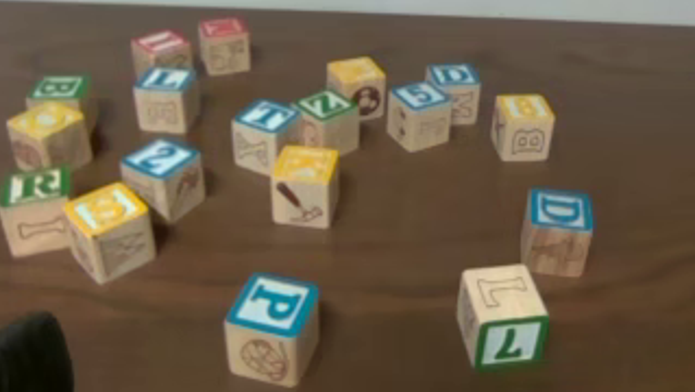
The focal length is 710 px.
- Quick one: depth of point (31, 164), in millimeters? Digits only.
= 405
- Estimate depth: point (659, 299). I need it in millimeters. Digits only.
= 335
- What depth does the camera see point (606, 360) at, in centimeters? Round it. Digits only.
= 31
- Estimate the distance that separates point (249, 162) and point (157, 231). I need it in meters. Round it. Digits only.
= 0.07
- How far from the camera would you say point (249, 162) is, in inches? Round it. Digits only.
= 16
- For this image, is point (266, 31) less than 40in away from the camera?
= yes
